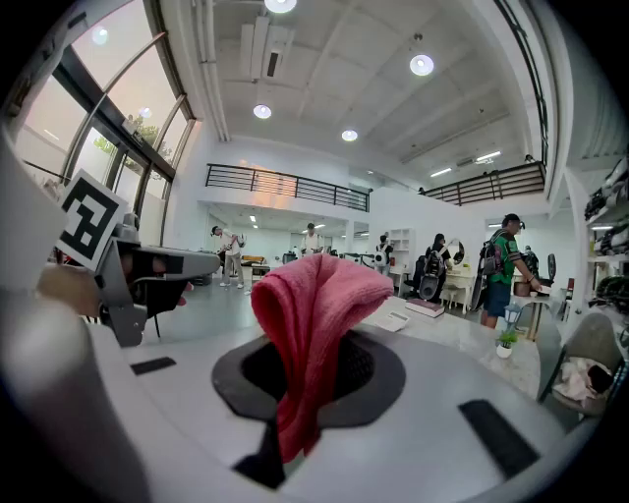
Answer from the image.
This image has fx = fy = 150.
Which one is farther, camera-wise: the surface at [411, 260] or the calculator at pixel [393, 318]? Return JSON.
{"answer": "surface at [411, 260]"}
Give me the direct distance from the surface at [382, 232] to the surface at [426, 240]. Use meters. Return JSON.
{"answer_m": 1.61}
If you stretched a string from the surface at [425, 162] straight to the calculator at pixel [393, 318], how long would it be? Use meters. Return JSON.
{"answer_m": 8.44}
